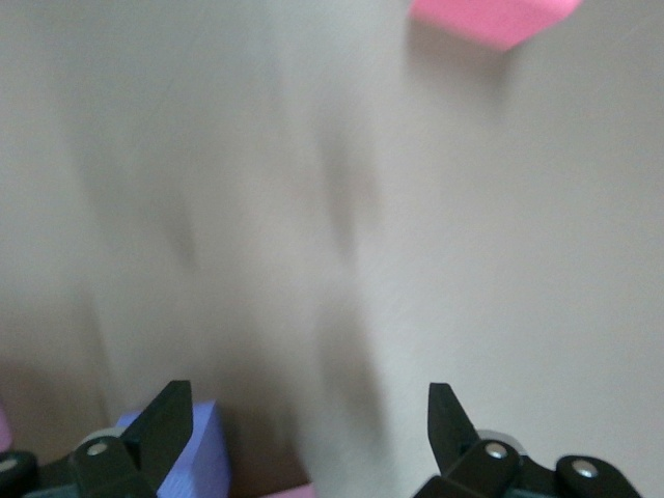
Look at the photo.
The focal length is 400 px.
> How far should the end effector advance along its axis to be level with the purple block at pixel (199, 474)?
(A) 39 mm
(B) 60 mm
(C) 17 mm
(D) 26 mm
(A)
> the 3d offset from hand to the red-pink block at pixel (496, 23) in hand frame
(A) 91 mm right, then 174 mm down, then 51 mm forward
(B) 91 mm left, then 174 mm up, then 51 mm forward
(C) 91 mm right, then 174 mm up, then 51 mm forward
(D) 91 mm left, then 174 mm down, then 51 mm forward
(C)
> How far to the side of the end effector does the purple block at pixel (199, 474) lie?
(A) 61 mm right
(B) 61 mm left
(B)
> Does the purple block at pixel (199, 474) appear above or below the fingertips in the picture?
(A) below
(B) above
(A)
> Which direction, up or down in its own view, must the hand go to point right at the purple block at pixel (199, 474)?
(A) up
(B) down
(B)
